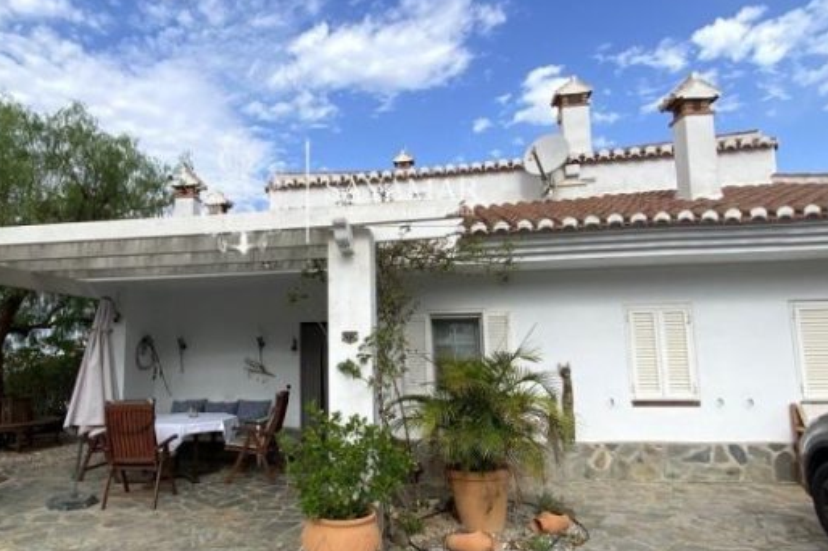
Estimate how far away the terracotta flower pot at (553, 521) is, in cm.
547.3
